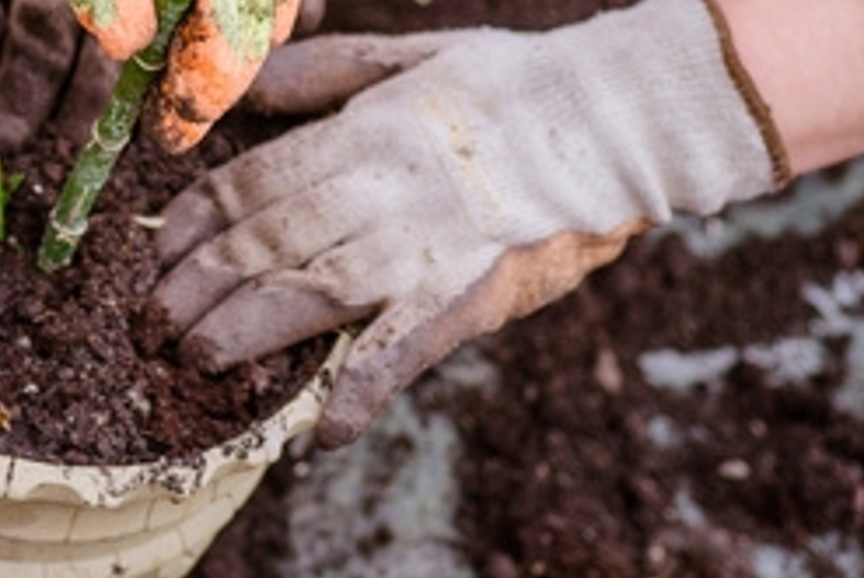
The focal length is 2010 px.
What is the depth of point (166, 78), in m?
0.563
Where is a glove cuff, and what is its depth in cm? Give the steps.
Location: (662, 110)
Endpoints: (592, 19), (736, 201)
Apparent size = √((736 − 592)² + (201 − 19)²) = 232 px
True size ≈ 7.5 cm
Depth = focal length × true size / apparent size = 2010 × 7.5 / 232 = 65.0 cm
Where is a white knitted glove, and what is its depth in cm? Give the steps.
Location: (459, 187)
Endpoints: (159, 299), (739, 75)
Apparent size = √((739 − 159)² + (299 − 75)²) = 622 px
True size ≈ 20.0 cm
Depth = focal length × true size / apparent size = 2010 × 20.0 / 622 = 64.6 cm
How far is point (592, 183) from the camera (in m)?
0.649
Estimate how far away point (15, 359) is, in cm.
60.4
